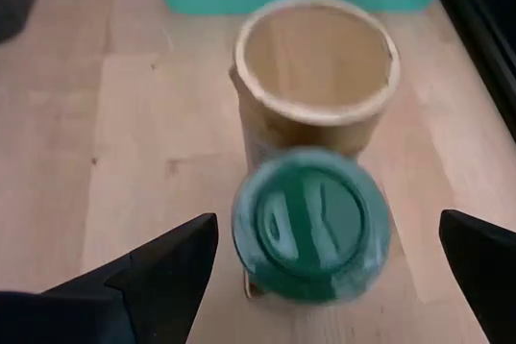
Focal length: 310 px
Query: Is the green-lidded spice jar at (312, 229) less than 2 in from the gripper's fingertips?
1: Yes
2: No
Result: 1
